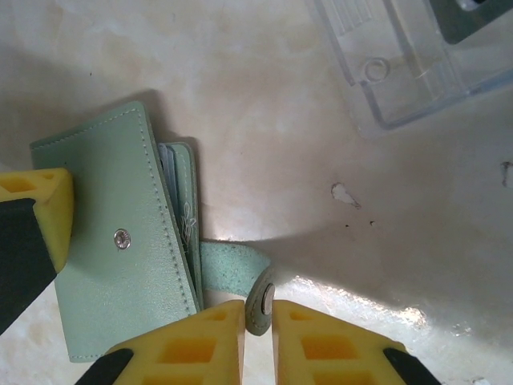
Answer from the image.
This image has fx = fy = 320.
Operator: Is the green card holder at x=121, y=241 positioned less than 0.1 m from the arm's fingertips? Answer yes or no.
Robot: yes
